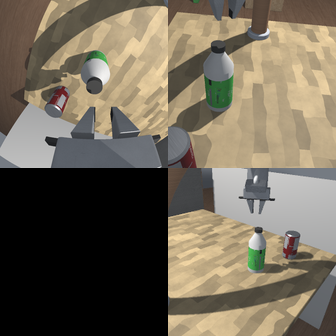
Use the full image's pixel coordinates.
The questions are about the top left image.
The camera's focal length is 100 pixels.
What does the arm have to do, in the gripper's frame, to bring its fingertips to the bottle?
left 11 mm, up 19 mm, forward 85 mm

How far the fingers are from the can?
225 mm

